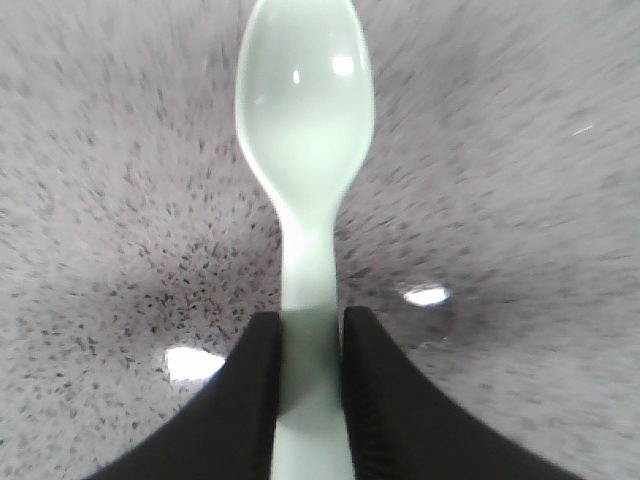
the spoon at [305, 131] range from camera (centimetres) = 13
closer: point [320, 79] or point [82, 356] = point [320, 79]
sensor-to-point [370, 110] distance (centimetres) = 13
the spoon at [305, 131] to point [370, 110] straight line (centimetres) = 2
